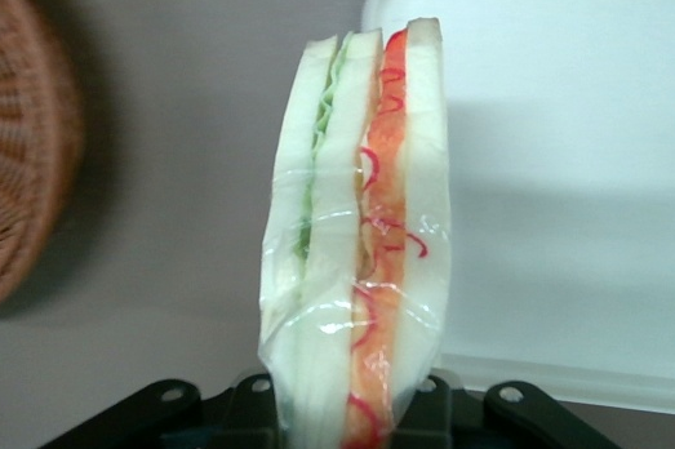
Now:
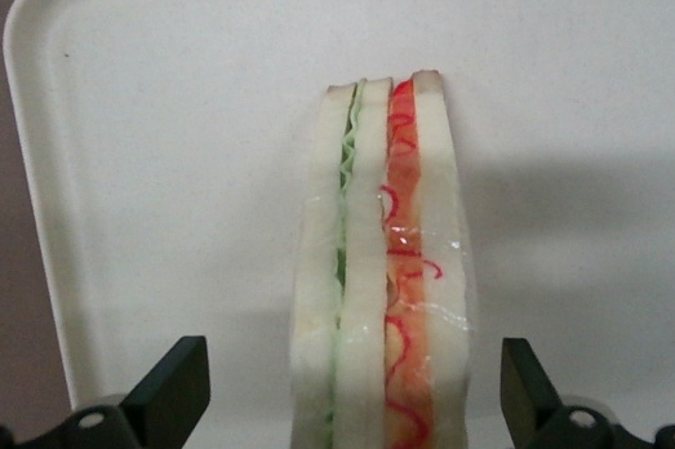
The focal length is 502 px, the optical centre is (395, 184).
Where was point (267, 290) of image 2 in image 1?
[503, 203]
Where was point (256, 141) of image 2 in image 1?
[520, 99]
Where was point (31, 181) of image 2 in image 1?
hidden
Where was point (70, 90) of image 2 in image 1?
hidden
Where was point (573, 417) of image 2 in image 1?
on the gripper
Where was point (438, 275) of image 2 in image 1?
moved
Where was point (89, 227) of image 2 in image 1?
hidden
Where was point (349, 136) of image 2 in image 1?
moved
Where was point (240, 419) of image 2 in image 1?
[462, 292]
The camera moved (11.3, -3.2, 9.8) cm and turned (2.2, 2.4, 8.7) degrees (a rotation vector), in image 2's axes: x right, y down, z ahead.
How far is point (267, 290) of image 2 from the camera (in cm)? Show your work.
In image 1: (503, 203)
Lens distortion: small
Corrected for the turn = (503, 203) rotated by (-2.2, -2.4, -8.7) degrees = (484, 207)
Parallax in x = 484 - 267 = 217 px
Pixels from centre = 484 - 395 = 89 px
Depth = (focal length · move right - pixels from centre · move ahead) / parallax = (502 · 11.3 - 89 · 9.8) / 217 = (5672.6 - 872.2) / 217 = 4800.4 / 217 = 22.1 cm
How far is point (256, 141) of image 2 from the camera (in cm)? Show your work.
In image 1: (520, 99)
Lens distortion: small
Corrected for the turn = (520, 99) rotated by (-2.2, -2.4, -8.7) degrees = (485, 103)
Parallax in x = 485 - 256 = 229 px
Pixels from centre = 485 - 395 = 90 px
Depth = (focal length · move right - pixels from centre · move ahead) / parallax = (502 · 11.3 - 90 · 9.8) / 229 = (5672.6 - 882) / 229 = 4790.6 / 229 = 20.9 cm
